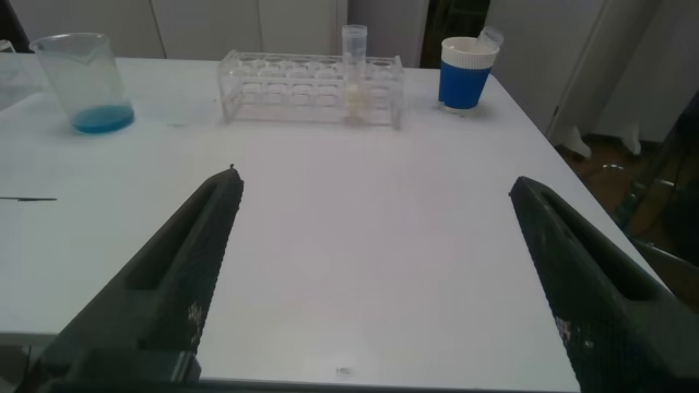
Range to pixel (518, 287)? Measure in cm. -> approx. 28.9 centimetres
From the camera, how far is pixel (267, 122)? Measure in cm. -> approx. 48.6 centimetres
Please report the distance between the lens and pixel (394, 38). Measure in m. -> approx. 1.194 metres
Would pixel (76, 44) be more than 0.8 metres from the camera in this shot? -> no
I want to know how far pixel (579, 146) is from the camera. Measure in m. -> approx. 1.700 metres
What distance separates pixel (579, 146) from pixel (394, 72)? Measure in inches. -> approx. 64.0 inches
